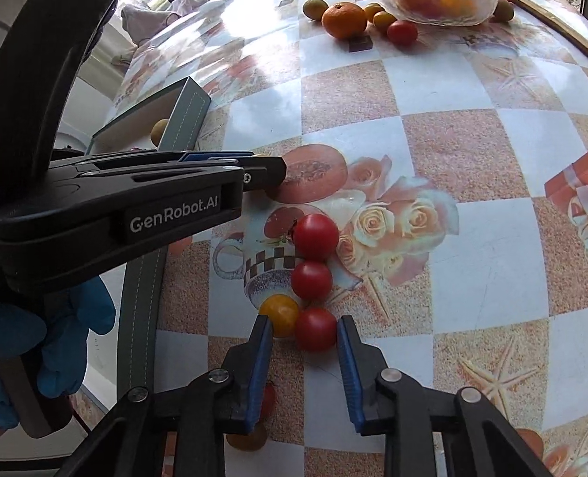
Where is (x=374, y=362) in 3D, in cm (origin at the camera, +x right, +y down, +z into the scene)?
(2.6, 4.0, 7.9)

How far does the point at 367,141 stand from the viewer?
5.96 inches

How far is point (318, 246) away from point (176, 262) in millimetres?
114

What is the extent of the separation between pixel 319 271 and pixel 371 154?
0.076 metres

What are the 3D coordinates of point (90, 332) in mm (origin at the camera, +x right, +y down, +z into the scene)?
(-217, 94, 215)

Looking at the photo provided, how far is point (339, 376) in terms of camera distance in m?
0.121

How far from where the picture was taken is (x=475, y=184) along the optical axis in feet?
0.390

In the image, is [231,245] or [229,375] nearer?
[229,375]

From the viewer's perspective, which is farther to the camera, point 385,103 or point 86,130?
point 86,130

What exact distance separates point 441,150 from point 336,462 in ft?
0.593

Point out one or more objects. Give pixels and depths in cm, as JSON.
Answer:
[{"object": "red tomato", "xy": [315, 329], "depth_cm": 10.9}, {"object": "yellow tomato", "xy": [279, 307], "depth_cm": 12.6}]

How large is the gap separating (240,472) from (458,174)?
0.219m

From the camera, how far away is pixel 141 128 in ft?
0.883

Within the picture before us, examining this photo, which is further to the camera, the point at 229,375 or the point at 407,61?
the point at 407,61

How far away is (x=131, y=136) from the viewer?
27.9 cm

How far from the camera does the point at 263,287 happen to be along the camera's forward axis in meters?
0.153

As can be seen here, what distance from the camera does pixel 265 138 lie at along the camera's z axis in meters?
0.184

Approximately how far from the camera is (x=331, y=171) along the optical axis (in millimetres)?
155
